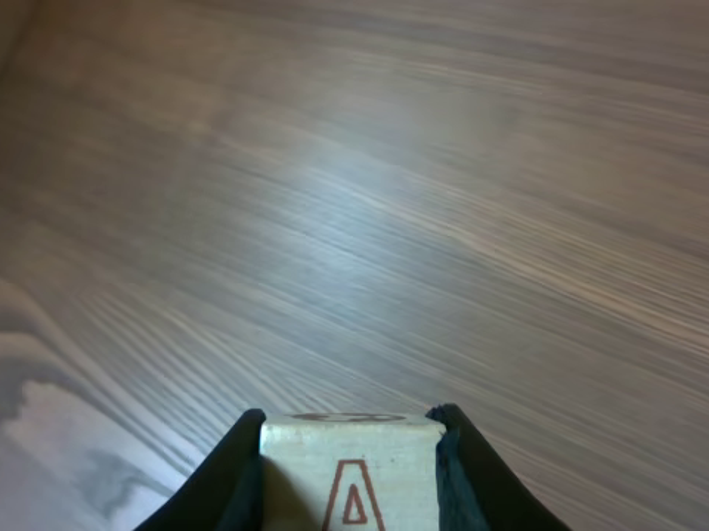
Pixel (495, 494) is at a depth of 0.062 m.
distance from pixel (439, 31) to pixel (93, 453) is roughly 0.392 m
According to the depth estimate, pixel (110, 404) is 0.350 m from the camera.
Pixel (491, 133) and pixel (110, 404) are 0.330 m apart.
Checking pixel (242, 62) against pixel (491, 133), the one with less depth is pixel (491, 133).
